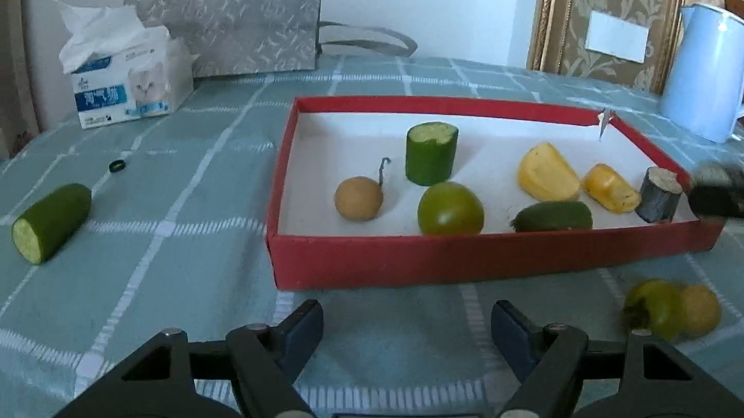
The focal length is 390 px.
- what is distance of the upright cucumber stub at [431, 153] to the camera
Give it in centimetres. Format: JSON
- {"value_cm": 24.6}
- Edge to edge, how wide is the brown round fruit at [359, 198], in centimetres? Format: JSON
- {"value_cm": 2.8}
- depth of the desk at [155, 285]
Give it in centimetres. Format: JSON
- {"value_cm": 16.9}
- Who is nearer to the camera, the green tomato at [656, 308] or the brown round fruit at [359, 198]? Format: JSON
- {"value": "green tomato"}
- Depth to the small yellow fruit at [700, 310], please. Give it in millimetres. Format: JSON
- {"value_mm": 157}
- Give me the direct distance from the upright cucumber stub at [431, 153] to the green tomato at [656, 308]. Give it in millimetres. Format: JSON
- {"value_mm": 163}
